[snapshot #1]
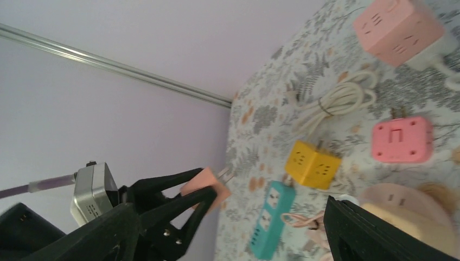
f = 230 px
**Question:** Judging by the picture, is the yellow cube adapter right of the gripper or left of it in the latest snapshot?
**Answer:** Right

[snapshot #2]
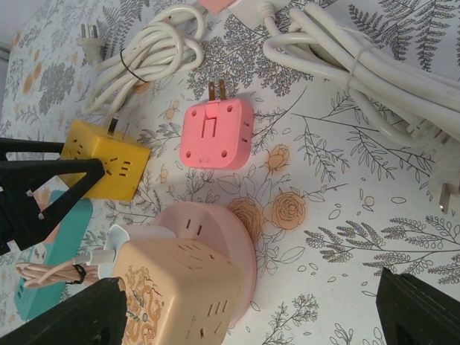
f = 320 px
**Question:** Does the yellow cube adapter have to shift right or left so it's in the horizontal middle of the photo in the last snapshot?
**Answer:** Right

